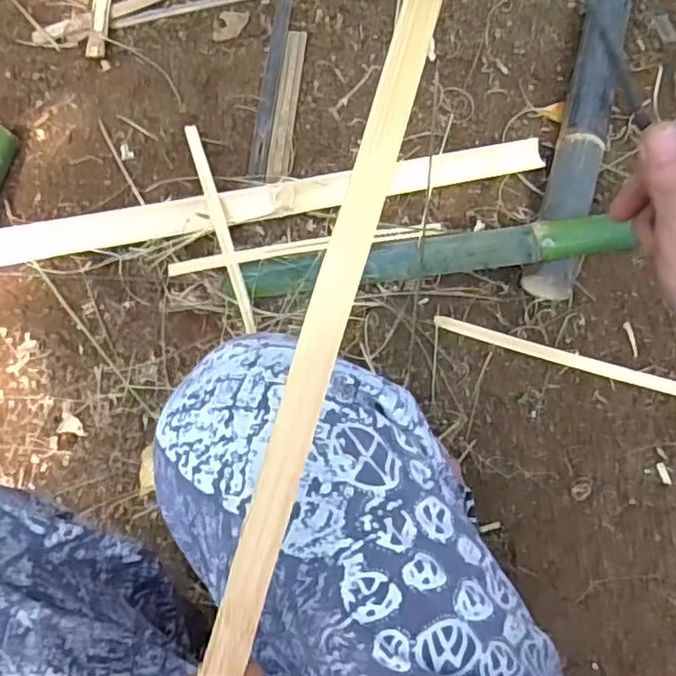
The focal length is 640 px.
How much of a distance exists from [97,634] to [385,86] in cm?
29.6

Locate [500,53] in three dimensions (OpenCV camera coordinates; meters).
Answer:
(0.249, -0.437, 0.932)

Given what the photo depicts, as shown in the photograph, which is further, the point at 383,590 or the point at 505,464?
the point at 505,464

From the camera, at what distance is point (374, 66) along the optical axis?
89.6 cm

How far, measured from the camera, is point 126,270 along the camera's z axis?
0.824 metres

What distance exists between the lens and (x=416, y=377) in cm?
78.3

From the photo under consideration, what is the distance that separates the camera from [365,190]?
26.9cm

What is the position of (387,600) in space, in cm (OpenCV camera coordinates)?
(2.5, 12.8, 32.8)

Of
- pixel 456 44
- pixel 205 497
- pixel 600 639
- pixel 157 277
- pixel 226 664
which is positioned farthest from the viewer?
pixel 456 44

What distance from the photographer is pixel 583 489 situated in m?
0.750

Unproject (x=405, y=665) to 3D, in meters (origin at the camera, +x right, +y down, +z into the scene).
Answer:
(0.033, 0.157, 0.327)

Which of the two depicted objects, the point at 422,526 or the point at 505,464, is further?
the point at 505,464

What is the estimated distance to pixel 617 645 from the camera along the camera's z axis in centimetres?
70.9

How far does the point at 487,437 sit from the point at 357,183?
0.562 metres

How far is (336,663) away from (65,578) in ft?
0.467

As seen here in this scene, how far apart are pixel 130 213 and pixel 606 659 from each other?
76.8cm

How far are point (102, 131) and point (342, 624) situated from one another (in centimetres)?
76.9

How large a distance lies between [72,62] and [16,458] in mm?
550

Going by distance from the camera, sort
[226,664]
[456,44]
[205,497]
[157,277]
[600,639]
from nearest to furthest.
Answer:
[226,664], [205,497], [600,639], [157,277], [456,44]

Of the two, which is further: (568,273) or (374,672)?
(568,273)

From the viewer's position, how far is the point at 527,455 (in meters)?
0.765

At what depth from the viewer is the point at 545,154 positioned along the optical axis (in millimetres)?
878

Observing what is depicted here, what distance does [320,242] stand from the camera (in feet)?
2.625
